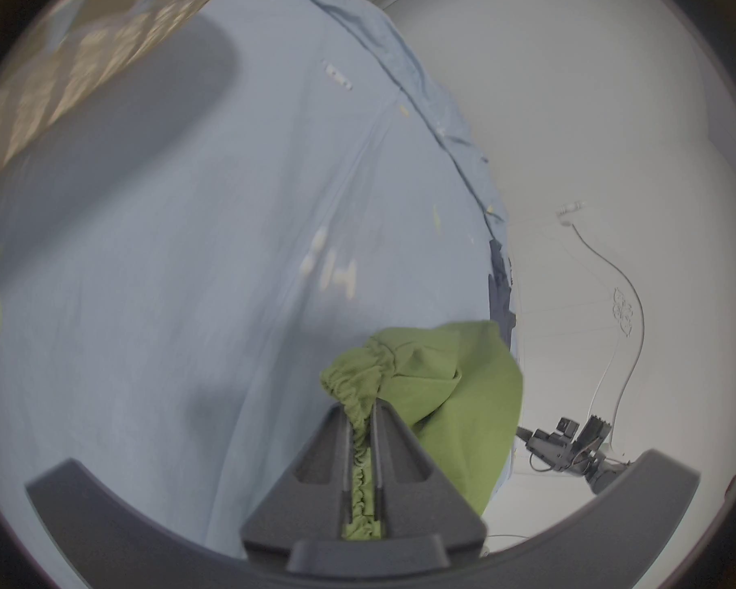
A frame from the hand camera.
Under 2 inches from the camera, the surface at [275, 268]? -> No.
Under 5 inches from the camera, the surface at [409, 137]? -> No.
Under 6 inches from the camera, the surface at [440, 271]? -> No.
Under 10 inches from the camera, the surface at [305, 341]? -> Yes.
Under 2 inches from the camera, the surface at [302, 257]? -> No.
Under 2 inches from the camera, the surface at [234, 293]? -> No.
